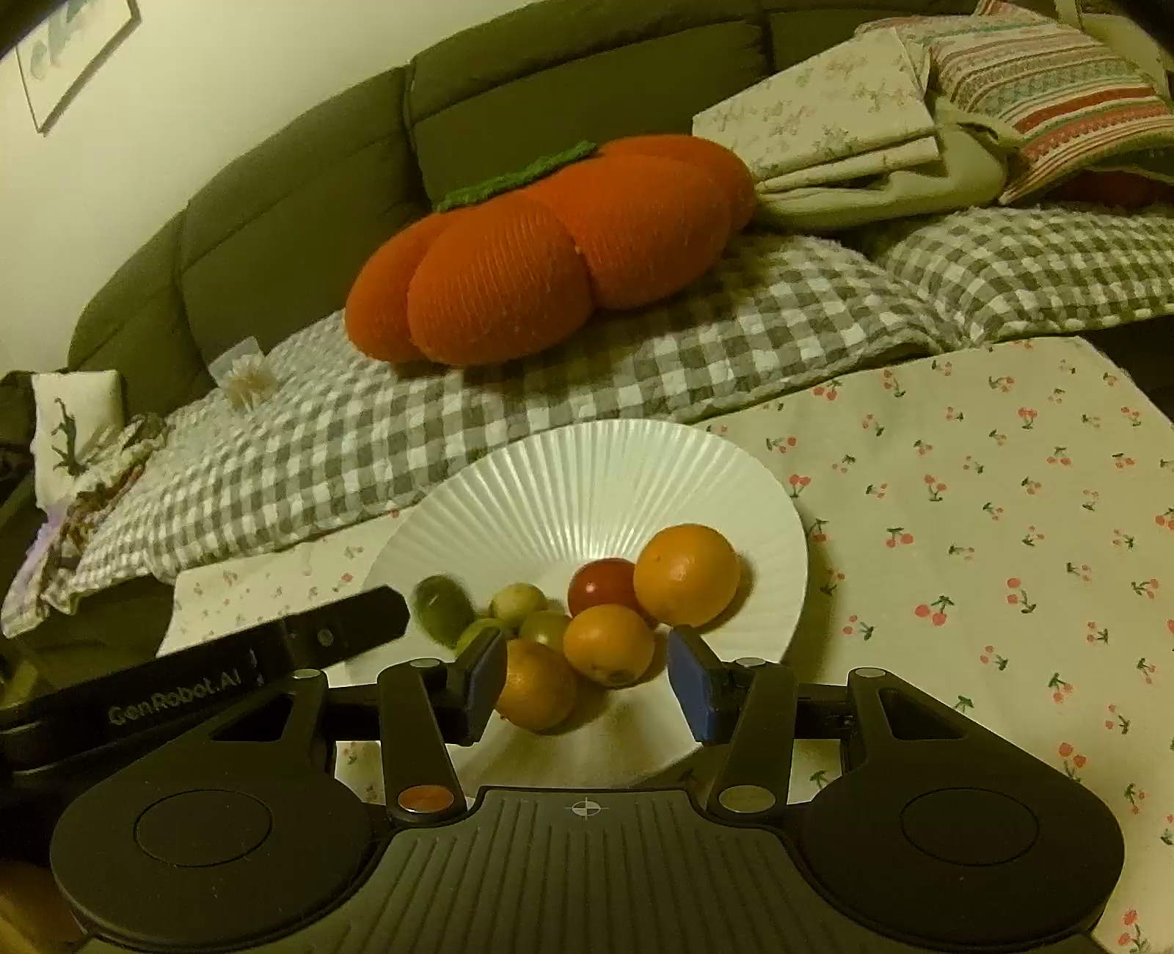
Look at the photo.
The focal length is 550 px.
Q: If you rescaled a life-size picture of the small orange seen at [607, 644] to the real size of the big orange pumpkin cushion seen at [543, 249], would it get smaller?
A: no
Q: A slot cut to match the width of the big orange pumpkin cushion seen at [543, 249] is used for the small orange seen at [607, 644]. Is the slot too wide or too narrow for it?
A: too wide
